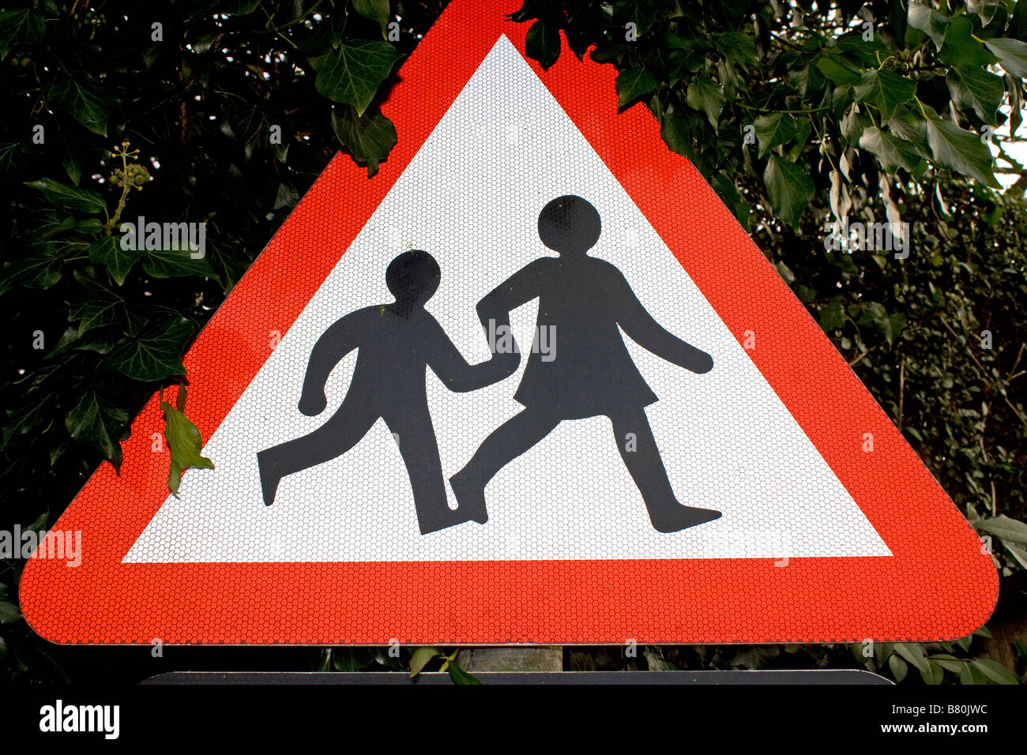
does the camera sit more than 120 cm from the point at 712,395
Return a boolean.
False

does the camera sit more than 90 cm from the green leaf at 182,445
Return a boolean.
False

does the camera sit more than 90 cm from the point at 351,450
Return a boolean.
False

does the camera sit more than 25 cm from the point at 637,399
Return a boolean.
True

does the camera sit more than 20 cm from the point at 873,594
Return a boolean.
True

